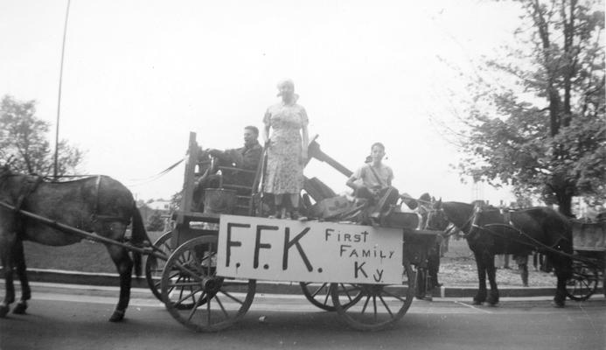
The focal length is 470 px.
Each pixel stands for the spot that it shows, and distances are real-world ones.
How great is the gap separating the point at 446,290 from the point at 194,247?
583 centimetres

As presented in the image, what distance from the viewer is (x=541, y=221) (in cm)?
905

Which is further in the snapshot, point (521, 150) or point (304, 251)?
point (521, 150)

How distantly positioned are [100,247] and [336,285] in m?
10.5

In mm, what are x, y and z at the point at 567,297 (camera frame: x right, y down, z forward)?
(5571, 2592, 9867)

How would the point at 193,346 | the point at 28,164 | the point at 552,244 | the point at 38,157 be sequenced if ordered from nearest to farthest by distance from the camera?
1. the point at 193,346
2. the point at 28,164
3. the point at 552,244
4. the point at 38,157

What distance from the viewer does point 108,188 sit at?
5.62m

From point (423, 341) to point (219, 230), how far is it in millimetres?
2584

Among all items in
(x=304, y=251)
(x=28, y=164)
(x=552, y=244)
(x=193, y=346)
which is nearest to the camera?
(x=193, y=346)

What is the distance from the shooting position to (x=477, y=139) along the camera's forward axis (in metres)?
11.6

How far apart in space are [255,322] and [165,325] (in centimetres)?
109

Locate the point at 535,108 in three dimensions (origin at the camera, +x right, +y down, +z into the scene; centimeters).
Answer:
(563, -160, 1131)

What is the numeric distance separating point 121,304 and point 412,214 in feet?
11.9

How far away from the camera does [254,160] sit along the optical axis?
240 inches

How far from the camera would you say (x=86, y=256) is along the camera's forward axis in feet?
40.1

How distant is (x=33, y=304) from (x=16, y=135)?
11.0ft

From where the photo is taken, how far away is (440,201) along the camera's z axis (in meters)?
8.64

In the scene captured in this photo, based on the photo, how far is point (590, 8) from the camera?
10484 millimetres

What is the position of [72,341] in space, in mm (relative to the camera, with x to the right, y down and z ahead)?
(-2244, 1619, 4547)

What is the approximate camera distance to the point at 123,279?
557 centimetres

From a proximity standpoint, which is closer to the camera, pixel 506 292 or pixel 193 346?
pixel 193 346

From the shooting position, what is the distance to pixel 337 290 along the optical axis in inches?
217

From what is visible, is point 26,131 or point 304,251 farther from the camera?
point 26,131
